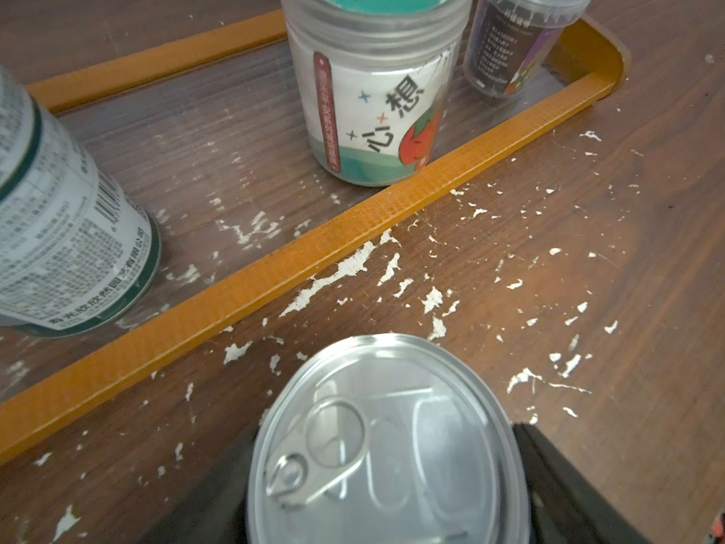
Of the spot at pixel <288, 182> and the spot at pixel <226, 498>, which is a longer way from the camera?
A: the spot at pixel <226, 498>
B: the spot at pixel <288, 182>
B
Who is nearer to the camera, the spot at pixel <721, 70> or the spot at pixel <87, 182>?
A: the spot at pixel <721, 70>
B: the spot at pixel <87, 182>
B
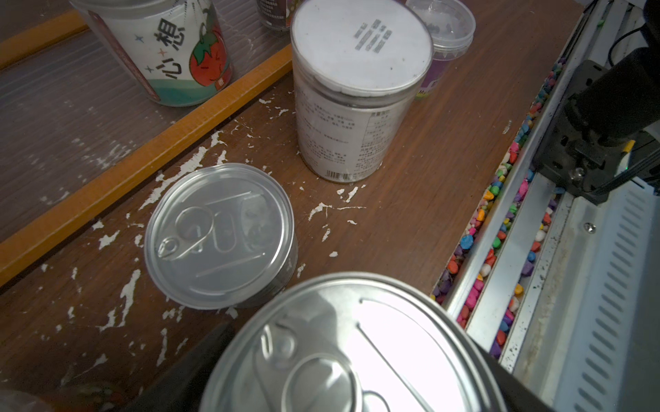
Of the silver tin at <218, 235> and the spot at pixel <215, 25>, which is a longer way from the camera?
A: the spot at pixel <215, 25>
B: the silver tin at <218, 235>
A
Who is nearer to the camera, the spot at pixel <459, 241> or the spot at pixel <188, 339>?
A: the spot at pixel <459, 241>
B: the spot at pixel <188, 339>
B
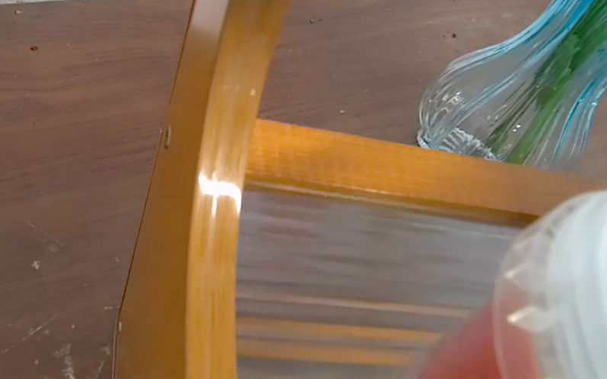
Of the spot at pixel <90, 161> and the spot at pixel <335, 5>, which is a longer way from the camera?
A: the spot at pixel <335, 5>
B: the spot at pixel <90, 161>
A
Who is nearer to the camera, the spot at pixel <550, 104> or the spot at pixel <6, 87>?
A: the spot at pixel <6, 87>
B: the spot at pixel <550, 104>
A
